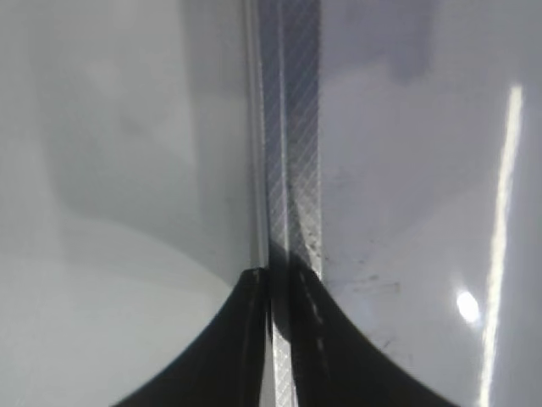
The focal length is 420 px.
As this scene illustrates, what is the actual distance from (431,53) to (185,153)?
2.65 inches

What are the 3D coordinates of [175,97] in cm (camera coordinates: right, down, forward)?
(-2.4, -2.3, 10.3)

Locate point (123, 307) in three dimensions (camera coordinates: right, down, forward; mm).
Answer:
(-41, 33, 117)

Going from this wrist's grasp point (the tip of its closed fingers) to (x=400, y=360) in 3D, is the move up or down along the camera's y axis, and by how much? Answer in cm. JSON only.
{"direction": "down", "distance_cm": 2.3}

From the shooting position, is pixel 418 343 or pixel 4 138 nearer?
pixel 4 138

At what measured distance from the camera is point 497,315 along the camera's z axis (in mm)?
137

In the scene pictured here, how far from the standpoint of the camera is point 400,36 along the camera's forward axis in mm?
103

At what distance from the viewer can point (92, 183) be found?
105 mm

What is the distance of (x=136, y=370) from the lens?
0.408 feet

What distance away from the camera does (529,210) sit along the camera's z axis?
12.7 cm

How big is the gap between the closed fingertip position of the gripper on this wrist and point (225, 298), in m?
0.016

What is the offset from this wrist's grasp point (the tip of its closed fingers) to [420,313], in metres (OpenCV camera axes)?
(0.044, 0.007, 0.009)

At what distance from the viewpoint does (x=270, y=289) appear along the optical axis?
113mm

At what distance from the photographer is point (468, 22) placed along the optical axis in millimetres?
105

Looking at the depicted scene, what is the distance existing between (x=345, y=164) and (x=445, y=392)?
9.2 cm

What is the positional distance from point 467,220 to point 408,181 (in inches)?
0.97

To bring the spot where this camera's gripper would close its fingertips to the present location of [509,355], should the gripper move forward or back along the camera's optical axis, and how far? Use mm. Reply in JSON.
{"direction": "forward", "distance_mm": 24}

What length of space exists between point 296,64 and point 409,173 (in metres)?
0.043

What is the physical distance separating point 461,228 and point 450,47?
51mm

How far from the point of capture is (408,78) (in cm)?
10.6

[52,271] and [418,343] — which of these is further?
[418,343]

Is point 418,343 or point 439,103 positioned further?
point 418,343

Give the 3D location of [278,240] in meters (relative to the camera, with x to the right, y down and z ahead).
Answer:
(0.002, 0.013, 0.110)

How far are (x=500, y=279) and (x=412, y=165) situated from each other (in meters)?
0.052

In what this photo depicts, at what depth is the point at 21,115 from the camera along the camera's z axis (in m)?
0.097
